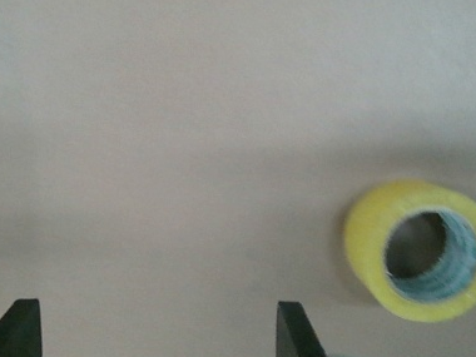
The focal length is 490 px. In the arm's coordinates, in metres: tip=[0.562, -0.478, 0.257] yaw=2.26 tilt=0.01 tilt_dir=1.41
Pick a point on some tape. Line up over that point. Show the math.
Tape: pixel (432, 294)
Spot straight below the gripper: (175, 196)
Gap right in the image ≈ 0.206 m
Gap up in the image ≈ -0.077 m
Image right, in the arm's axes = (cos(yaw), sin(yaw)) = (cos(2.26), sin(2.26)) = (-0.636, 0.772)
Image up, in the arm's axes = (-sin(yaw), cos(yaw)) = (-0.772, -0.636)
Move = gap right · image right + gap up · image up = 0.206 · (-0.636, 0.772) + (-0.077) · (-0.772, -0.636) = (-0.072, 0.208) m
Goal = tip + move = (0.562, -0.478) + (-0.072, 0.208) = (0.490, -0.270) m
Length of the move = √((-0.072)² + 0.208²) = 0.220 m
Lined up already (within 0.02 m)? 0.220 ≥ 0.02, so no
